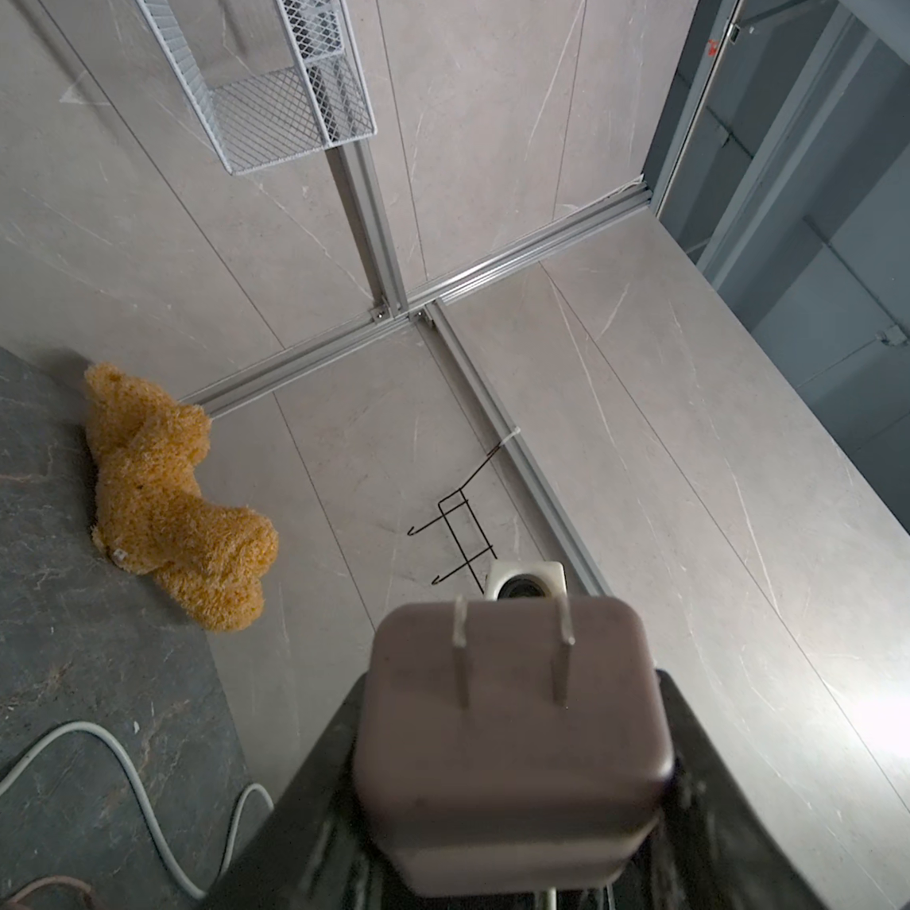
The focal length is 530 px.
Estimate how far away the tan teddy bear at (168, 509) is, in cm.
55.8
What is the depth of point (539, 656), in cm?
7.5
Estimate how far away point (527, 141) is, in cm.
75.7
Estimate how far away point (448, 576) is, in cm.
75.5
